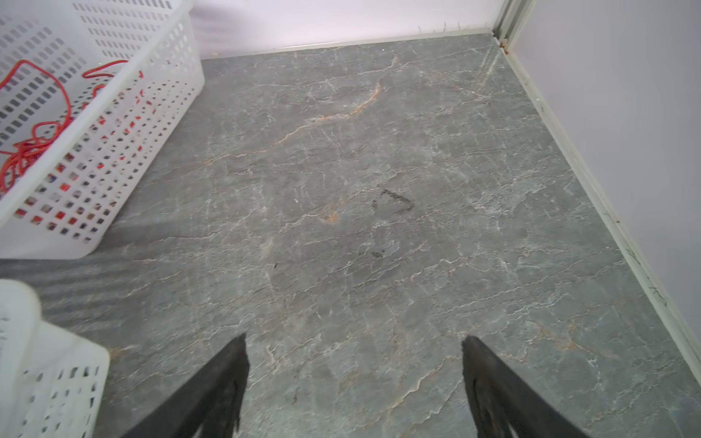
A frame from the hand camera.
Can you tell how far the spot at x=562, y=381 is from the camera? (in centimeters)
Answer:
21.5 centimeters.
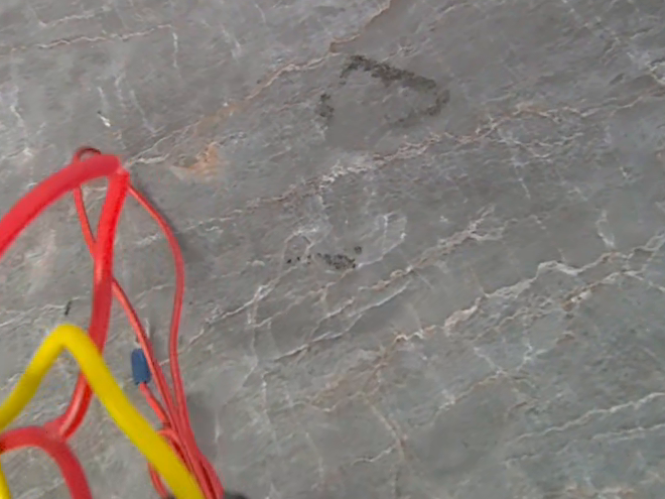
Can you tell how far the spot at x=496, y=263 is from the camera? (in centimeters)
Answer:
25.6 centimeters.
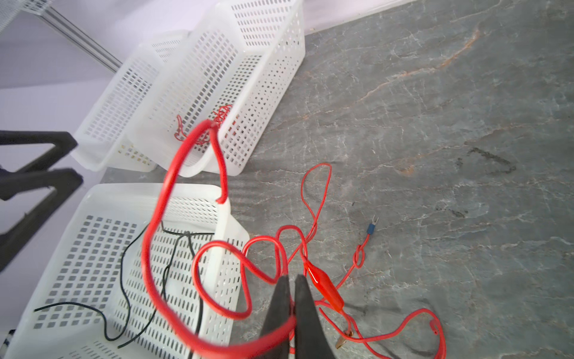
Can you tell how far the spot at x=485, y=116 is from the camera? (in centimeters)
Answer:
24.0 centimeters.
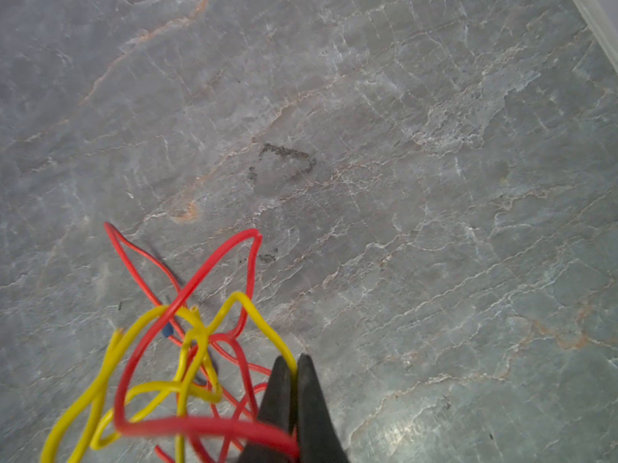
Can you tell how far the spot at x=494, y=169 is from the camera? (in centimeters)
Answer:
18.1 centimeters.
